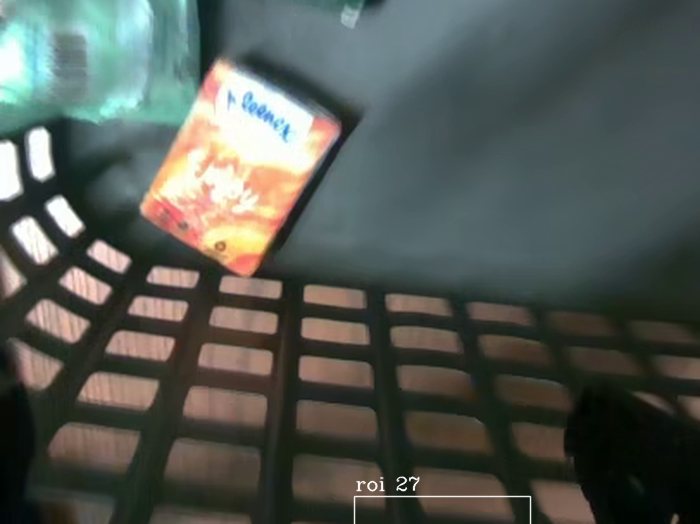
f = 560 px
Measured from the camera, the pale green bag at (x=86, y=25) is 19 cm away.
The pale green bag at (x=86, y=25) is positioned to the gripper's left.
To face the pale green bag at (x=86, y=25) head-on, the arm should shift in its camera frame up.
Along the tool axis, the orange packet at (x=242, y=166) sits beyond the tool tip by 13 cm.
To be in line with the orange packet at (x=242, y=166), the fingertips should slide 2 cm left.
